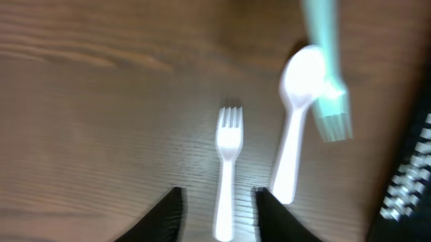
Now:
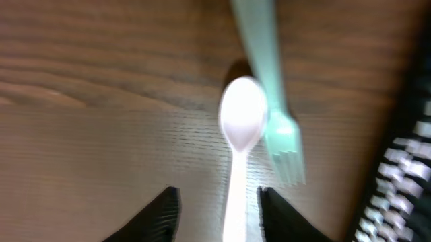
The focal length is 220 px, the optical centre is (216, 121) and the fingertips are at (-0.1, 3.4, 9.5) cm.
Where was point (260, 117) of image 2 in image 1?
[321, 80]
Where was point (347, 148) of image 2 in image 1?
[382, 113]
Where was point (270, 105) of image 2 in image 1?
[327, 71]
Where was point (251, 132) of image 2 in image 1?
[310, 92]
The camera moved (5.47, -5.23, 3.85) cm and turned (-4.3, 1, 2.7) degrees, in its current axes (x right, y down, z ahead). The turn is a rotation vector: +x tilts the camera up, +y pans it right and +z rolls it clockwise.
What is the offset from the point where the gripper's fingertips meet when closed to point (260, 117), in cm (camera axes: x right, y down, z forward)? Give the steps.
Same point in image 1: (321, 80)
Lens distortion: small
Corrected for the turn = (321, 80) rotated by (4.3, -1, -2.7) degrees = (316, 58)
Shift in y = 58 - 117 = -59 px
Pixels from centre = 58 - 121 = -63 px
Depth = (focal length * move down - pixels from centre * move ahead) / shift = (220 * (-5.23) - (-63) * 3.85) / (-59) = (-1150.6 - (-242.55)) / (-59) = -908.05 / (-59) = 15.4 cm
Right of the camera = (x - centre x) * depth / focal length = (260 - 216) * 15.4 / 220 = 3.1 cm
Down from the camera = (y - centre y) * depth / focal length = (117 - 121) * 15.4 / 220 = -0.3 cm
From the fingertips = (right, down, depth) - fingertips = (3.1, -0.3, 15.4) - (-0.1, 3.4, 9.5) = (3.2, -3.7, 5.9) cm
Between the fingers? no
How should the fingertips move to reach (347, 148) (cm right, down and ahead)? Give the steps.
Same point in image 1: (382, 113)
Lens distortion: small
Corrected for the turn = (382, 113) rotated by (4.3, -1, -2.7) degrees = (376, 89)
Shift in y = 89 - 148 = -59 px
Pixels from centre = 89 - 121 = -32 px
Depth = (focal length * move down - pixels from centre * move ahead) / shift = (220 * (-5.23) - (-32) * 3.85) / (-59) = (-1150.6 - (-123.2)) / (-59) = -1027.4 / (-59) = 17.4 cm
Right of the camera = (x - centre x) * depth / focal length = (347 - 216) * 17.4 / 220 = 10.4 cm
Down from the camera = (y - centre y) * depth / focal length = (148 - 121) * 17.4 / 220 = 2.1 cm
From the fingertips = (right, down, depth) - fingertips = (10.4, 2.1, 17.4) - (-0.1, 3.4, 9.5) = (10.5, -1.3, 7.9) cm
Between the fingers? no
